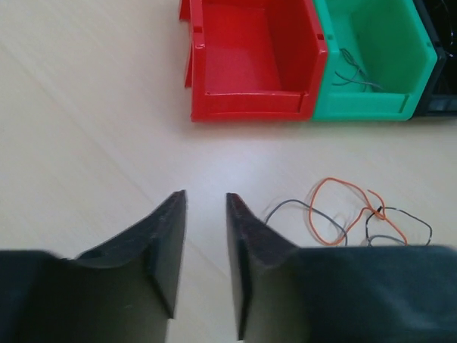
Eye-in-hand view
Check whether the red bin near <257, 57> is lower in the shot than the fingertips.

No.

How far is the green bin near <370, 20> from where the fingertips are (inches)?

13.5 in from the fingertips.

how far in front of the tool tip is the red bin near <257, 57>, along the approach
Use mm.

It's 226 mm.

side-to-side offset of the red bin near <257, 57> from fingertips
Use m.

Something like 0.053 m right.

